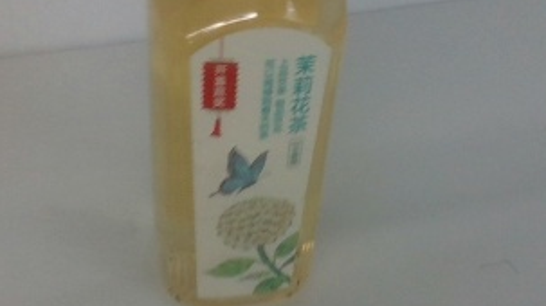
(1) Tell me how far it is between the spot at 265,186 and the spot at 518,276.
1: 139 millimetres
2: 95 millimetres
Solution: 1: 139 millimetres
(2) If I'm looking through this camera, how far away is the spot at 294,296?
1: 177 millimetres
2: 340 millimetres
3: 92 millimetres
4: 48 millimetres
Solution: 2: 340 millimetres
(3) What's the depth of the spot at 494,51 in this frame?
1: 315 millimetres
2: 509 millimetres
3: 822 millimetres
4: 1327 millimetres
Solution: 2: 509 millimetres
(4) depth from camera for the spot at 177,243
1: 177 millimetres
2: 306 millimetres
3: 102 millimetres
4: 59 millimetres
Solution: 2: 306 millimetres
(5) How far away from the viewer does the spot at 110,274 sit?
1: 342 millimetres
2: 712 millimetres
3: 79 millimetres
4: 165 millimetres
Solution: 1: 342 millimetres
